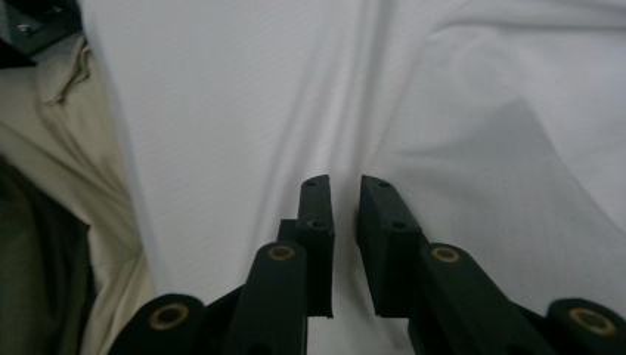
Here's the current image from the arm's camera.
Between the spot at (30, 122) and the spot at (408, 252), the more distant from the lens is the spot at (30, 122).
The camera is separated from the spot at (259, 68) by 15 centimeters.
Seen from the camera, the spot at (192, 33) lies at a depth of 16 centimeters.
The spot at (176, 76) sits 16 centimeters from the camera.
